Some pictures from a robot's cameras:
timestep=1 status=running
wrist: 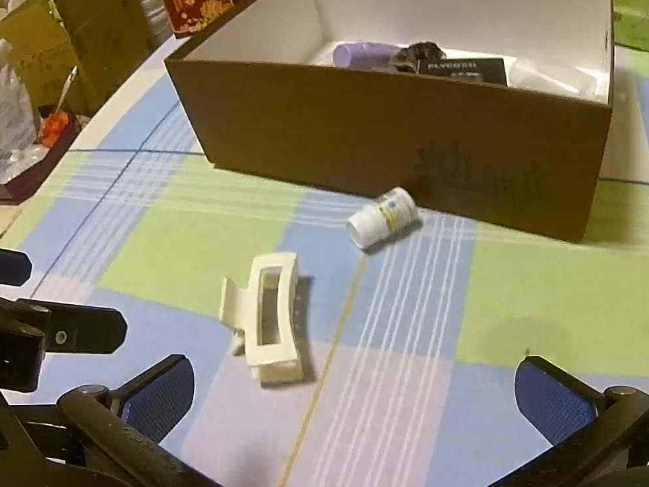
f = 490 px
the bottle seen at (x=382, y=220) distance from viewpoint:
34.1 centimeters
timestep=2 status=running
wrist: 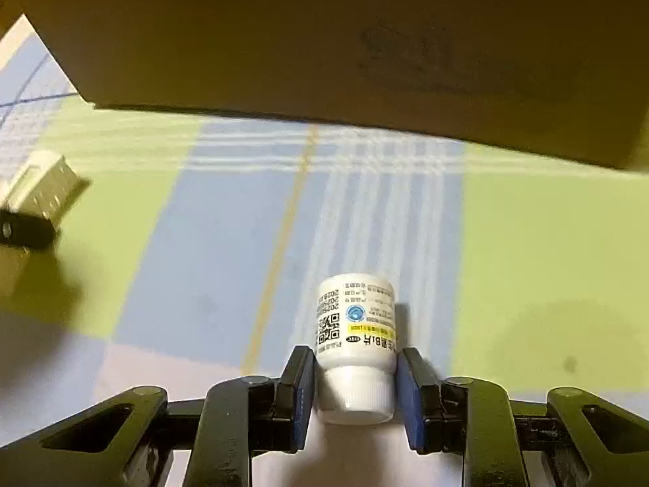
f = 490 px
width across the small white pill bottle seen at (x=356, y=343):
2.3 centimeters
